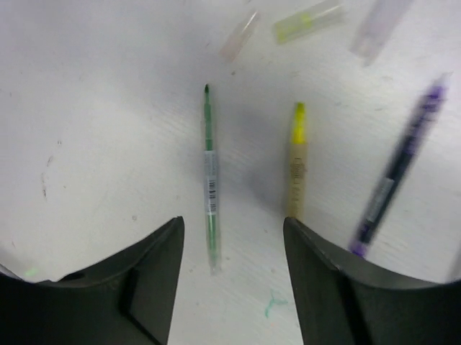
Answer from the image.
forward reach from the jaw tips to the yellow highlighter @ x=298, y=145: 0.051m
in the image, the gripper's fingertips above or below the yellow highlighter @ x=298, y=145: below
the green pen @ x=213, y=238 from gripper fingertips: 0.081m
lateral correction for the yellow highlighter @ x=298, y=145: 0.042m right
